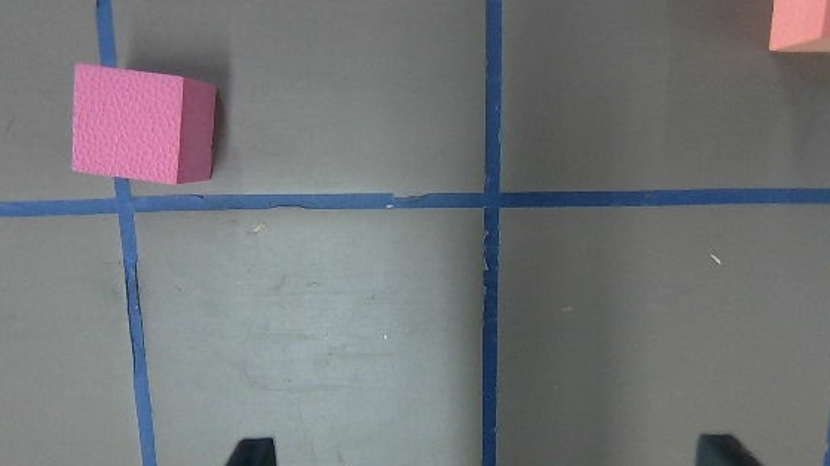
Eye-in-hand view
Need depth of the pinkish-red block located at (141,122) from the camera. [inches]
15.1

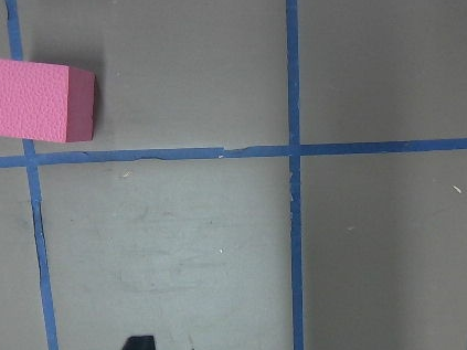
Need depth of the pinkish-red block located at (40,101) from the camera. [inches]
15.7

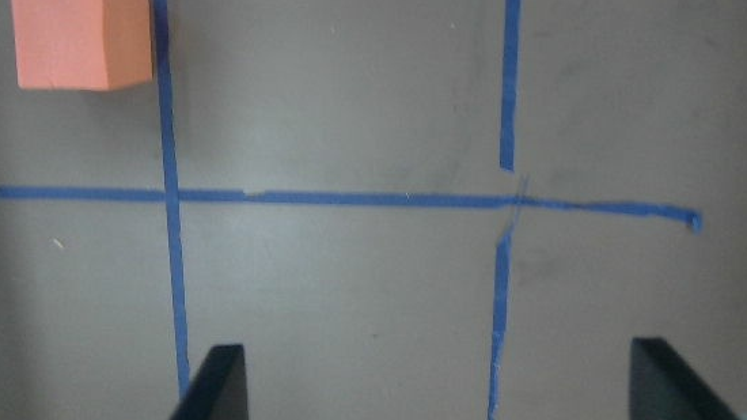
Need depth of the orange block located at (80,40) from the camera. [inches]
15.4

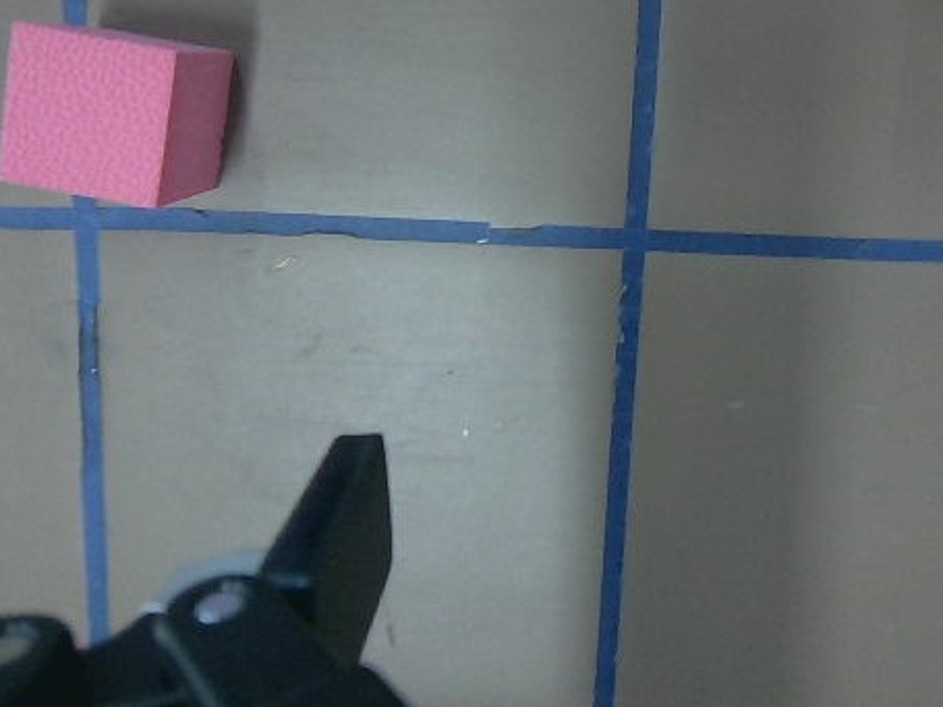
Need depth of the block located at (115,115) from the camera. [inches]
13.9

